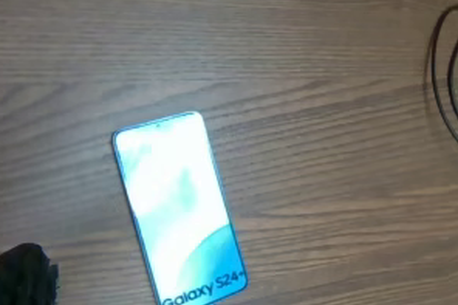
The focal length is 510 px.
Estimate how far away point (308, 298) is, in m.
0.457
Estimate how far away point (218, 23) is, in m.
0.469
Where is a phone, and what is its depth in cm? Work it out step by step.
Location: (167, 164)
Opposite edges: (137, 227), (223, 203)
Apparent size = sqrt((223 - 137)^2 + (227 - 203)^2) = 89 px
True size: about 7.2 cm
Depth = focal length * true size / apparent size = 510 * 7.2 / 89 = 41.3 cm
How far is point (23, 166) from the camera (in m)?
0.380
